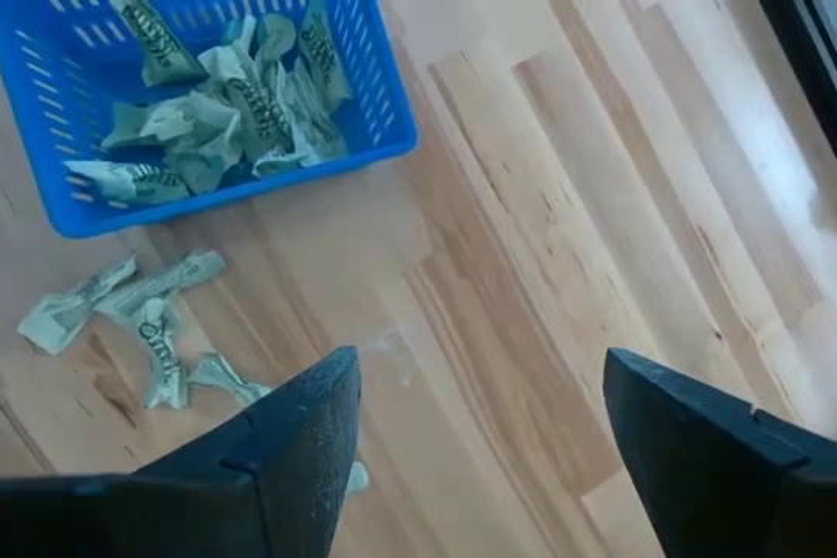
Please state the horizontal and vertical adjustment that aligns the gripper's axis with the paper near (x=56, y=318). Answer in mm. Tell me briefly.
Move the gripper 194 millimetres left and 44 millimetres down.

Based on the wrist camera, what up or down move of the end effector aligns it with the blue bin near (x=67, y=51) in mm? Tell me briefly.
Just 75 millimetres up.

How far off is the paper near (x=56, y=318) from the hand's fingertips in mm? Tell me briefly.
That's about 232 millimetres.

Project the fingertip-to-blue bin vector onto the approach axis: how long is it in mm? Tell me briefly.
Close to 161 millimetres.

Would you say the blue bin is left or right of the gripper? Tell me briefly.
left

